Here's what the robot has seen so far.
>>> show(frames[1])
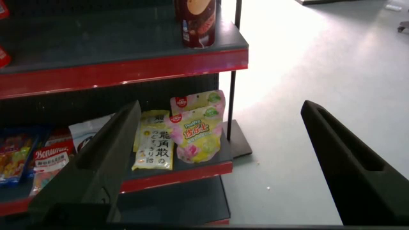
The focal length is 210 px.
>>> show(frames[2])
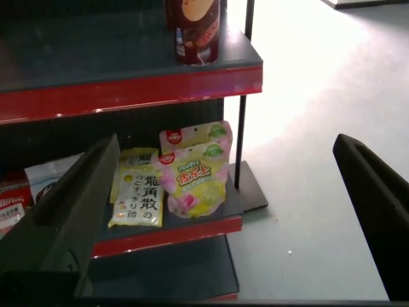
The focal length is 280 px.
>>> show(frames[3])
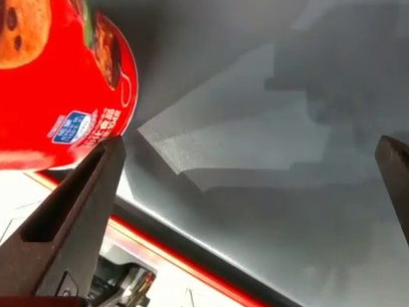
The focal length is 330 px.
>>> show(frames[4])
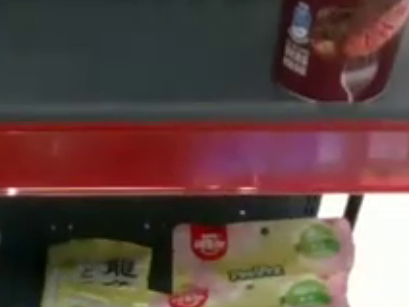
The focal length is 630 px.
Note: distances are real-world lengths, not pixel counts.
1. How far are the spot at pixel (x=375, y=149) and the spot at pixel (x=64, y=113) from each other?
17.0 cm
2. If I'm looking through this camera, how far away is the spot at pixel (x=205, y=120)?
34.4 cm
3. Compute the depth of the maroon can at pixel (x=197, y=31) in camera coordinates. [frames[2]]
37.3 cm
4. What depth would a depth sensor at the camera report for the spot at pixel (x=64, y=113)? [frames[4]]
33.8 cm
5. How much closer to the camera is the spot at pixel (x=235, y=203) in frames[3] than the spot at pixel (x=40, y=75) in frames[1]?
22.9 cm
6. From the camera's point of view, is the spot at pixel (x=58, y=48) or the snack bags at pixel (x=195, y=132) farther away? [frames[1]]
The snack bags at pixel (x=195, y=132)
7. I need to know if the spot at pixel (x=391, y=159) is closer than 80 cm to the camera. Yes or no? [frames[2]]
No
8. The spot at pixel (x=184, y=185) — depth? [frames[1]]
109.4 cm
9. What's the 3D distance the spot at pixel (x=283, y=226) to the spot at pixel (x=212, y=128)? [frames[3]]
5.0 cm
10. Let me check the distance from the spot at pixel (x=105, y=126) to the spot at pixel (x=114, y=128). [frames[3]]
0.9 cm
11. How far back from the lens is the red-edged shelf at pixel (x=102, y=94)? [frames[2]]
38.8 cm
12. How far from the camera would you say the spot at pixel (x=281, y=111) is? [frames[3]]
13.2 cm
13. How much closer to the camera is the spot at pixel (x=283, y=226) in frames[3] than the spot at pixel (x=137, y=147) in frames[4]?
20.8 cm
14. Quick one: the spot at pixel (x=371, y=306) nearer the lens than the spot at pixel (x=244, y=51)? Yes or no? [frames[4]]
No
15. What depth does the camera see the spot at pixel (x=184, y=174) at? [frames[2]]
63.8 cm
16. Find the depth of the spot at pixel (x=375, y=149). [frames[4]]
36.0 cm
